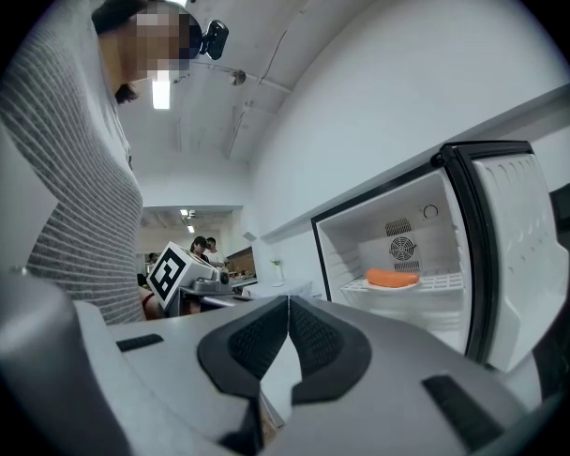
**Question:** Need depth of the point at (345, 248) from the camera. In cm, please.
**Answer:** 54.4 cm, roughly.

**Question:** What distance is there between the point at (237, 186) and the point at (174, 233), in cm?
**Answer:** Estimated: 334.1 cm.

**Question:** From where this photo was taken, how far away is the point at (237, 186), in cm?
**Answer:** The depth is 259.7 cm.

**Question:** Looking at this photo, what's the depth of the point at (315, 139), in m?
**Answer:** The point at (315, 139) sits about 1.184 m away.

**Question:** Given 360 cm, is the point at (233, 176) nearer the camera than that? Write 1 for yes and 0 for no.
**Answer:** 1

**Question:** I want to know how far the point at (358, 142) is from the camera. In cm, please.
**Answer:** That's 86.9 cm.

